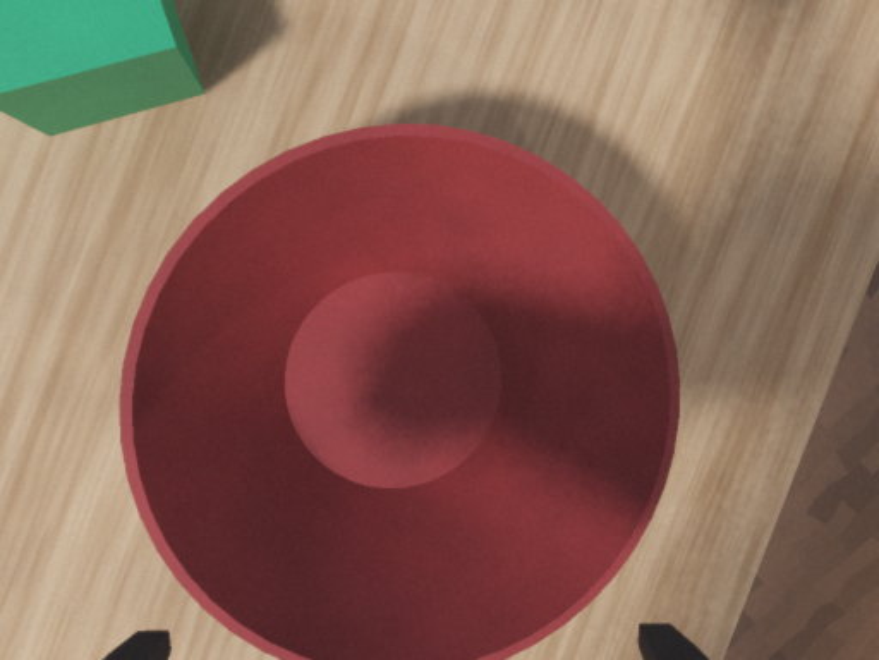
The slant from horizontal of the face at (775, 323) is 0 deg.
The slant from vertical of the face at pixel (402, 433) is 90 deg.
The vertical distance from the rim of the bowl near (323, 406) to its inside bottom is 6 cm.
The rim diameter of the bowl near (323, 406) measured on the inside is 15 cm.
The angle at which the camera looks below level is 79 deg.
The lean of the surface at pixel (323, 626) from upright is 31 deg.
